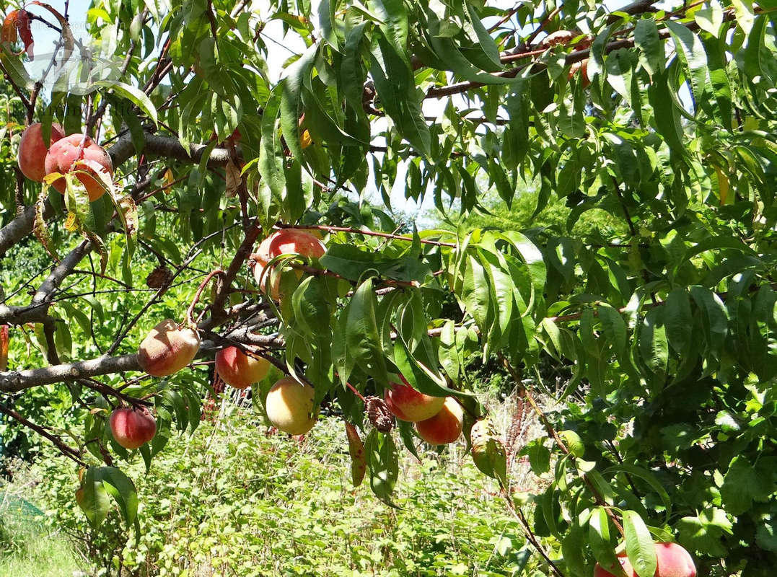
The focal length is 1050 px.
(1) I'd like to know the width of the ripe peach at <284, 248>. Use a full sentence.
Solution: The physical width of the ripe peach at <284, 248> comes out to 0.078 m.
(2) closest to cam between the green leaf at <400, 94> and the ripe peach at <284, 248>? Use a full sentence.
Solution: In the comparison between the green leaf at <400, 94> and the ripe peach at <284, 248>, the closer to the camera is the green leaf.
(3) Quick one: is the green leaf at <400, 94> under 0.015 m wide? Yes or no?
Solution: No
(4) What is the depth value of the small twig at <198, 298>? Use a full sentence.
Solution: The small twig at <198, 298> appears at a camera distance of 1.239 m.
